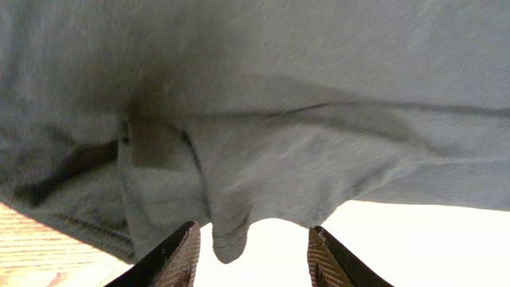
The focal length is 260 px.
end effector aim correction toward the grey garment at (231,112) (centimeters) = left: 1, up: 2
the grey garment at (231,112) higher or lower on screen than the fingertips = higher
